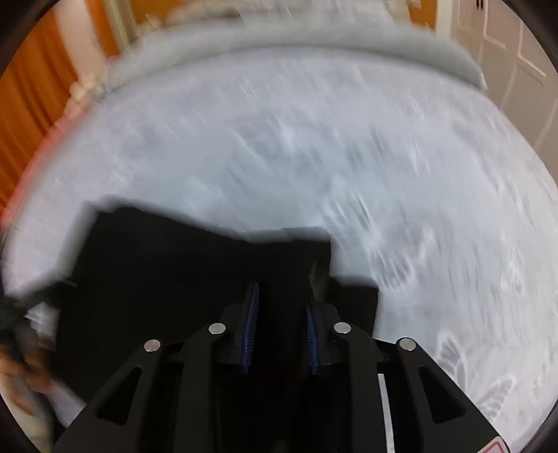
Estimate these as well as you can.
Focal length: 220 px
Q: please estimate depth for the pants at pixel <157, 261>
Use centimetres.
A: 17.6
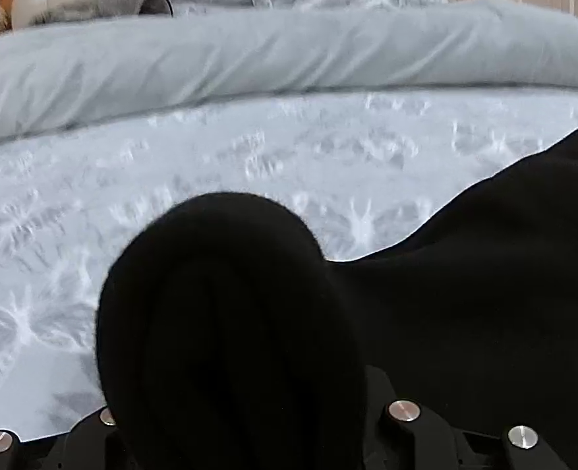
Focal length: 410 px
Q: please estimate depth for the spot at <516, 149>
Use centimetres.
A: 45.9
